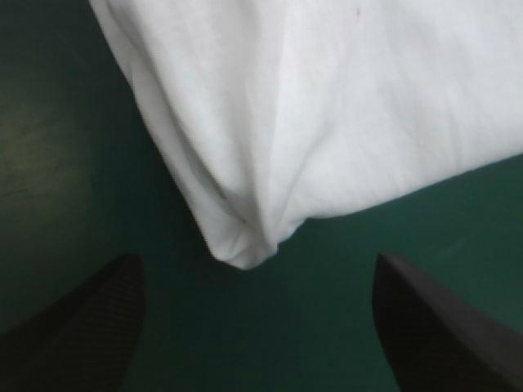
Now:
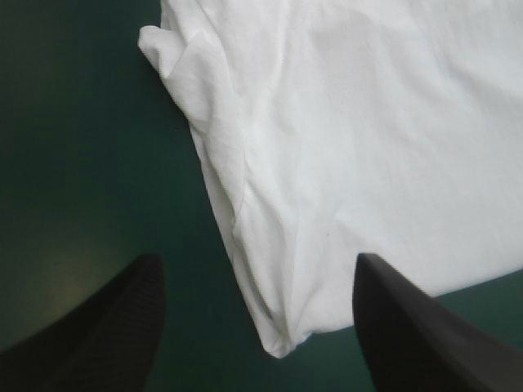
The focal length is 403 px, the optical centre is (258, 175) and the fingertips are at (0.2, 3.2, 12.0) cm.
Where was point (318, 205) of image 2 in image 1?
out of view
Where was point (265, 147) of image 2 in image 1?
out of view
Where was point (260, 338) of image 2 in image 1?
[203, 232]
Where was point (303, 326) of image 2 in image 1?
[292, 210]
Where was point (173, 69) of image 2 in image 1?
out of view
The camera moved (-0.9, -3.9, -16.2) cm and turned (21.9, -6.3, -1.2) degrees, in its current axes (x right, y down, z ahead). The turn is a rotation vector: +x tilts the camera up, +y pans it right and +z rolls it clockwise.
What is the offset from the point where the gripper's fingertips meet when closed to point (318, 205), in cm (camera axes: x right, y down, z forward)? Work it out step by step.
Match in image 1: out of view, so can't triangulate
Estimated depth ≈ 29.9 cm
Right of the camera = (x - centre x) * depth / focal length = (318 - 258) * 29.9 / 403 = 4.5 cm
Down from the camera = (y - centre y) * depth / focal length = (205 - 175) * 29.9 / 403 = 2.2 cm
From the fingertips = (right, down, depth) - fingertips = (4.5, 2.2, 29.9) - (0.2, 3.2, 12.0) = (4.3, -1.0, 17.9) cm
Between the fingers? no
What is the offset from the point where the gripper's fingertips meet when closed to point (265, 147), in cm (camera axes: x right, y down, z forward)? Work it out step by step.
Match in image 1: out of view, so can't triangulate
Estimated depth ≈ 30.0 cm
Right of the camera = (x - centre x) * depth / focal length = (265 - 258) * 30.0 / 403 = 0.5 cm
Down from the camera = (y - centre y) * depth / focal length = (147 - 175) * 30.0 / 403 = -2.1 cm
From the fingertips = (right, down, depth) - fingertips = (0.5, -2.1, 30.0) - (0.2, 3.2, 12.0) = (0.3, -5.3, 18.0) cm
Between the fingers? no
